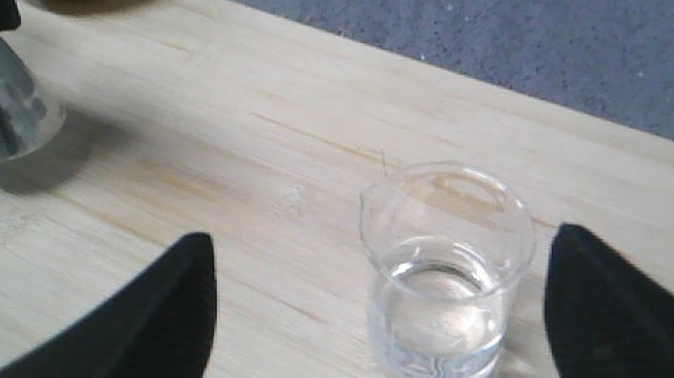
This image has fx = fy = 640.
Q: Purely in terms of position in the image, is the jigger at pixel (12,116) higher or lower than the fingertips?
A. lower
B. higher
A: B
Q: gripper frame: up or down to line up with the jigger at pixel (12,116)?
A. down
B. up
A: A
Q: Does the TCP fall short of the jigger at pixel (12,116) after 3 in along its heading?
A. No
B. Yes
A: B
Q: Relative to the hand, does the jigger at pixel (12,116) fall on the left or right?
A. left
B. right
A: A
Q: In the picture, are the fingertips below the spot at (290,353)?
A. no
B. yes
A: A
